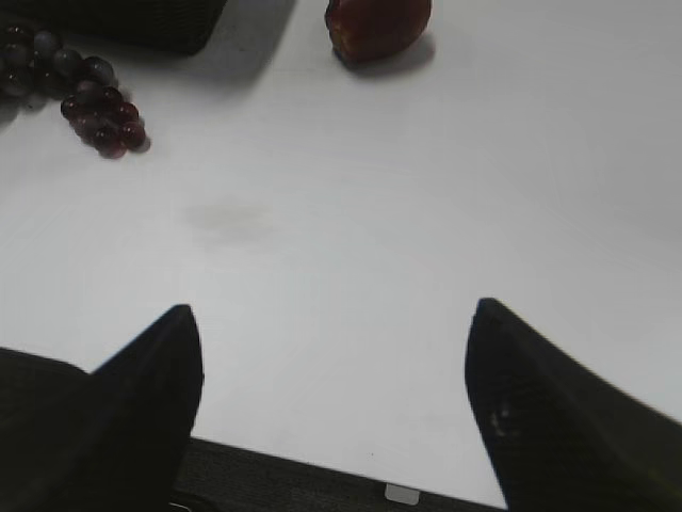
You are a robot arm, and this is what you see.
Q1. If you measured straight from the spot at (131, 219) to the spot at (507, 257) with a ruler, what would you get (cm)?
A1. It's about 26.3 centimeters.

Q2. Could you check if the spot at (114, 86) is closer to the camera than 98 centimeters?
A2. Yes

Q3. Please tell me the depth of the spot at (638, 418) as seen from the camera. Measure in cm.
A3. 7.5 centimeters from the camera.

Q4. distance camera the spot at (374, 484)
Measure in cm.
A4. The spot at (374, 484) sits about 30.8 centimeters away.

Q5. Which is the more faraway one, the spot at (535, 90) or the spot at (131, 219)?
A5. The spot at (535, 90) is further away.

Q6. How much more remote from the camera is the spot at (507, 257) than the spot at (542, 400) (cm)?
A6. Around 28.1 centimeters, I think.

